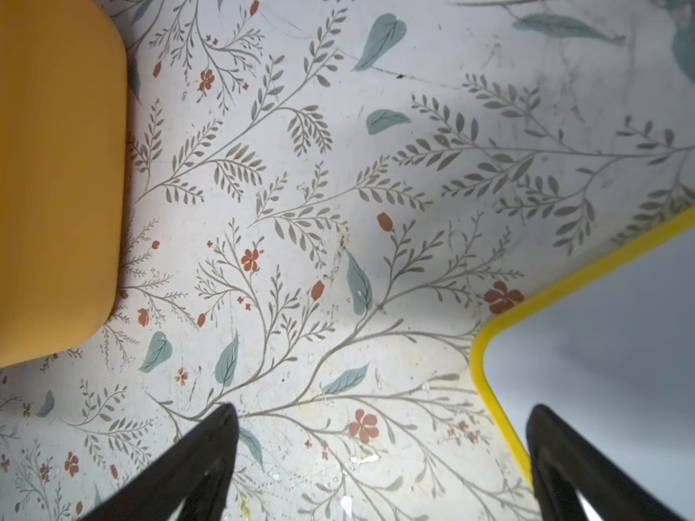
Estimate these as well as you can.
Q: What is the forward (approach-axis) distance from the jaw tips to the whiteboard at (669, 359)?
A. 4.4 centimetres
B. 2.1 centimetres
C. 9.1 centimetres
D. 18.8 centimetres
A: B. 2.1 centimetres
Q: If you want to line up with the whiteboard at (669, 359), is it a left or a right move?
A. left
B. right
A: B. right
